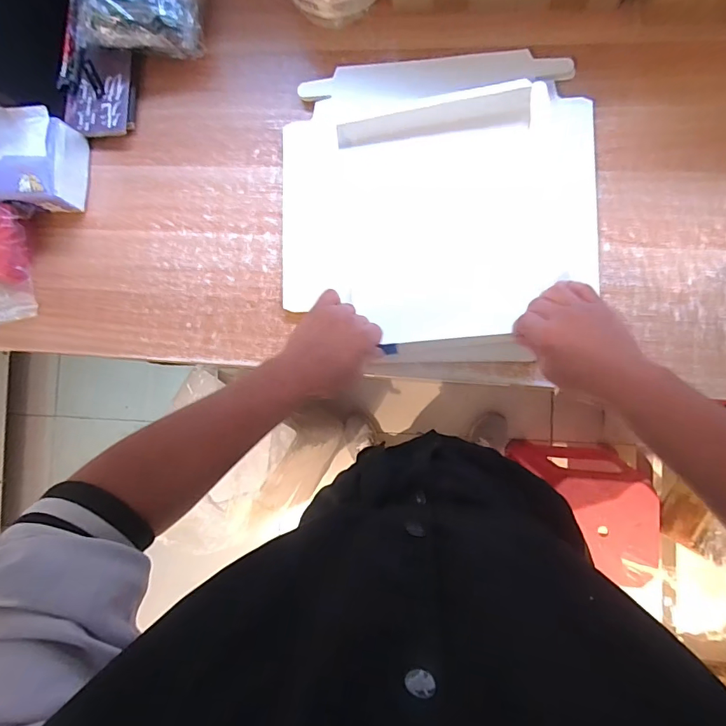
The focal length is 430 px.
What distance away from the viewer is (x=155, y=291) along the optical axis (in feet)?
1.782

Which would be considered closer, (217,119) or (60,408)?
(217,119)

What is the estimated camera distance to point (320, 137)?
501mm

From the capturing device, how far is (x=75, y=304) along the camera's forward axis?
0.550 metres

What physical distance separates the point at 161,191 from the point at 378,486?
1.509 ft

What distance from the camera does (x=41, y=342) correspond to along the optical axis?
0.534m

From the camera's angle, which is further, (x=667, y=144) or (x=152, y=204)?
(x=152, y=204)

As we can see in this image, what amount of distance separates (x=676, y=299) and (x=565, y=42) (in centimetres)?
32.1

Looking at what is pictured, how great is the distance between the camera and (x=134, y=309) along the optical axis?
54.0cm

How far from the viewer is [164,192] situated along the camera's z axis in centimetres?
54.8

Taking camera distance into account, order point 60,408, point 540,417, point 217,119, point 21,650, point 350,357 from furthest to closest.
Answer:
point 60,408
point 540,417
point 217,119
point 350,357
point 21,650

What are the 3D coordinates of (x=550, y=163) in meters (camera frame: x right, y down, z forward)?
(0.208, -0.221, 0.472)

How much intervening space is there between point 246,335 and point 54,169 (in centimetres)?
30.2

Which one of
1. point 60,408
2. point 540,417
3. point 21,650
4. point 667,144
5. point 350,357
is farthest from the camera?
point 60,408

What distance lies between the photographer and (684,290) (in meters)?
0.463

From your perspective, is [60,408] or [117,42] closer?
[117,42]

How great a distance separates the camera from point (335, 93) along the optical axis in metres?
0.513

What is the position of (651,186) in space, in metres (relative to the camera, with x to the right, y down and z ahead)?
(0.323, -0.198, 0.476)

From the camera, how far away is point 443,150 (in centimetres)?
49.2

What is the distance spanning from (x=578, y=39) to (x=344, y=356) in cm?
45.7

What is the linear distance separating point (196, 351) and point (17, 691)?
401 mm

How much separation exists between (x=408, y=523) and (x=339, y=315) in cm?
19.8

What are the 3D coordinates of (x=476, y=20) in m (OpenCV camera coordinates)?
(0.135, -0.406, 0.505)
